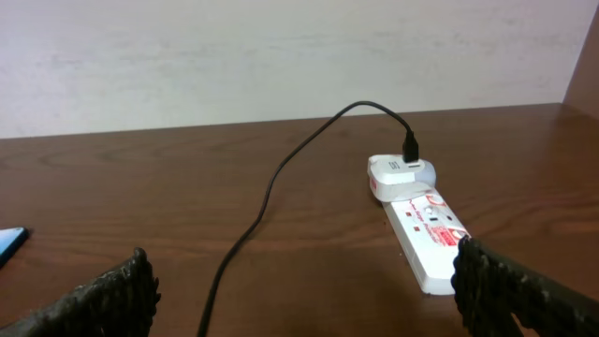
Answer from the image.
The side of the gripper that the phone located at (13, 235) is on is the left.
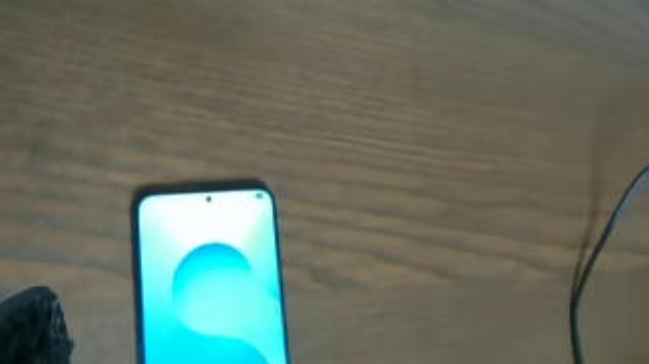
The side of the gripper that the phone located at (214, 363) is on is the left.
